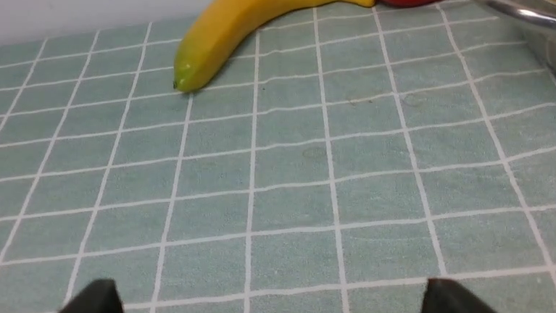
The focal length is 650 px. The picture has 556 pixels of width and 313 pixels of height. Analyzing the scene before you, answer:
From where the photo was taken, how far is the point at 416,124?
404 mm

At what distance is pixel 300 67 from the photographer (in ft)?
1.56

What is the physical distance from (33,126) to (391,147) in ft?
0.84

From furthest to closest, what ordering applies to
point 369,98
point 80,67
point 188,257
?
point 80,67
point 369,98
point 188,257

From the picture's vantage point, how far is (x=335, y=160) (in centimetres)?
38.8

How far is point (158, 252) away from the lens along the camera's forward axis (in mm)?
350

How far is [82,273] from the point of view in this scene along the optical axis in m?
0.35

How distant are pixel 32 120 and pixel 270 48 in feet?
0.61

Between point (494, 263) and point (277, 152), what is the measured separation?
147 mm

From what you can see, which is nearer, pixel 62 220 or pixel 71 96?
pixel 62 220

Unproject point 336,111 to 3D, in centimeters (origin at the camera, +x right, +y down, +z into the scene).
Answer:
(3.8, -2.9, 42.8)

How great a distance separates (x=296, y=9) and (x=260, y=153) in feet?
0.62

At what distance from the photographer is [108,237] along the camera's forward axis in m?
0.37

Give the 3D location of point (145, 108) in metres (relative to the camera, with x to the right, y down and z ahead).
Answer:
(-0.095, -0.035, 0.467)

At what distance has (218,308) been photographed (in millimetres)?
314

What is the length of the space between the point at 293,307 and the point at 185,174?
4.95 inches

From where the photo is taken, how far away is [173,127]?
0.44 metres

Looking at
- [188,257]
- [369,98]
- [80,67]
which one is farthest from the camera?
[80,67]

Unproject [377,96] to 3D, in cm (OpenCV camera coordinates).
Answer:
(6.5, -4.0, 43.4)

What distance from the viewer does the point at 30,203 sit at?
0.40 meters

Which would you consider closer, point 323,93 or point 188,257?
point 188,257

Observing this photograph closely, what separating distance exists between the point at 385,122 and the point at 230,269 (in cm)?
14.3
